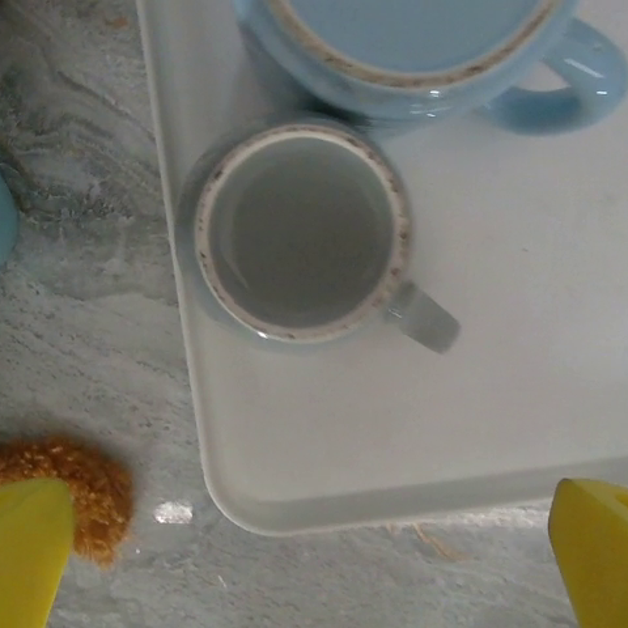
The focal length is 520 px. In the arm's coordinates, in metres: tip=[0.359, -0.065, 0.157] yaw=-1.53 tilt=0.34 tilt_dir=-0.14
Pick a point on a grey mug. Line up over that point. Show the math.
Grey mug: at (305, 237)
Spot straight below the gripper: (291, 357)
Gap right in the picture: about 0.002 m
Gap up in the picture: about 0.050 m
Picture right, in the arm's axes = (cos(yaw), sin(yaw)) = (cos(-1.53), sin(-1.53)) = (0.041, -0.999)
Picture up, in the arm's axes = (-sin(yaw), cos(yaw)) = (0.999, 0.041)
Move = gap right * picture right + gap up * picture up = 0.002 * (0.041, -0.999) + 0.050 * (0.999, 0.041) = (0.050, 0.000) m
Goal = tip + move = (0.359, -0.065) + (0.050, 0.000) = (0.409, -0.065) m
Length of the move = sqrt(0.050^2 + 0.000^2) = 0.050 m
Lined up already (within 0.02 m)? 0.050 >= 0.02, so no
